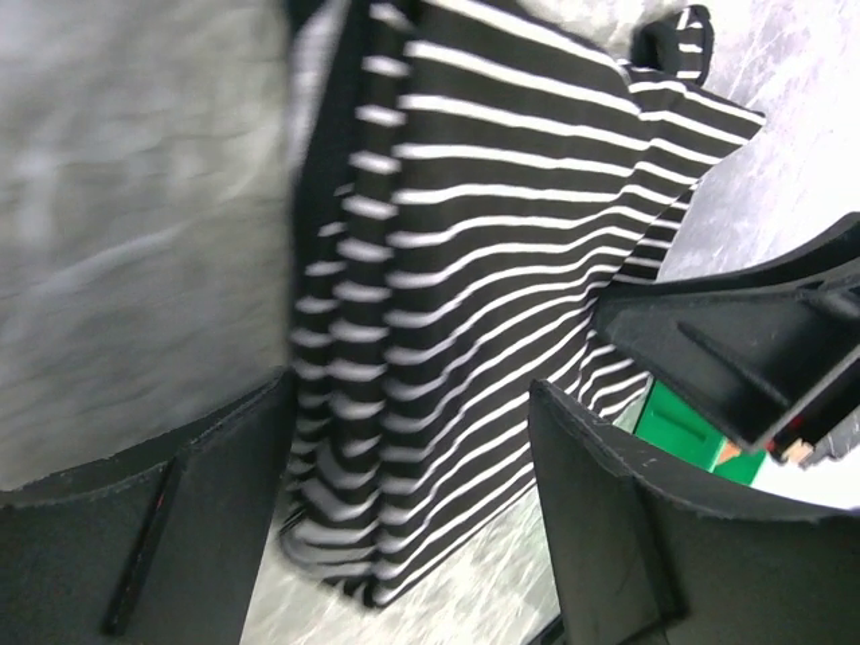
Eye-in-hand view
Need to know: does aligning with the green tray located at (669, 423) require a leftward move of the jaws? no
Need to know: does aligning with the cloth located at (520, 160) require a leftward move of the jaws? no
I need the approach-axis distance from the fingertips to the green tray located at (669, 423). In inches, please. 4.5 inches
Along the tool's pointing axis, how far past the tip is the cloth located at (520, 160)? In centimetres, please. 4.9 centimetres
